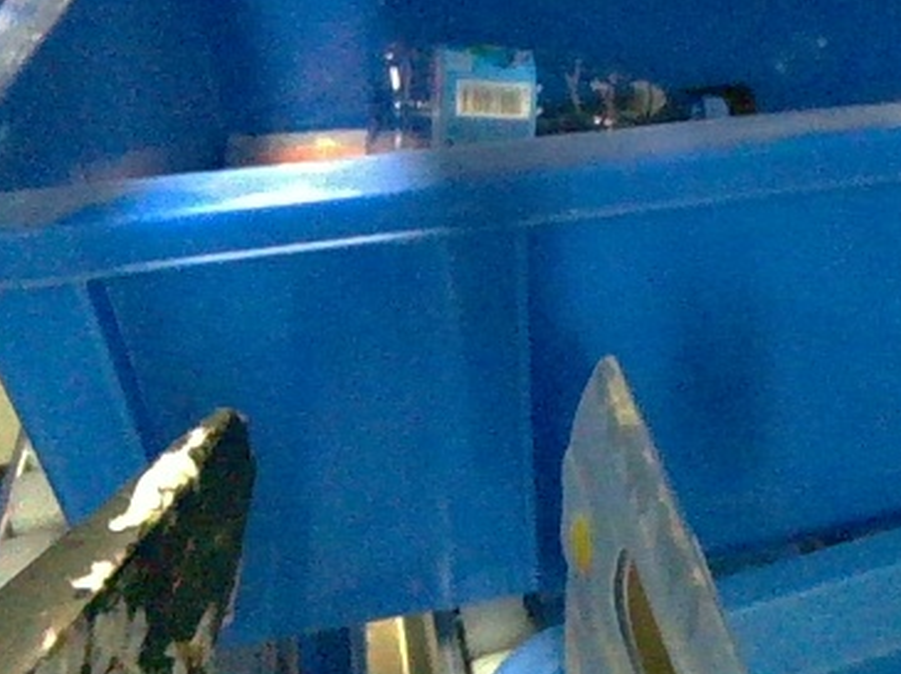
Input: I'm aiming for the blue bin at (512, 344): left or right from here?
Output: left
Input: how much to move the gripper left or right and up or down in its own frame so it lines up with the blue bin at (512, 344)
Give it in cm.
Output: 3 left; 9 down
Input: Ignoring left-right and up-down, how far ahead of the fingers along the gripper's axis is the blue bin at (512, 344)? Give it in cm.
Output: 13
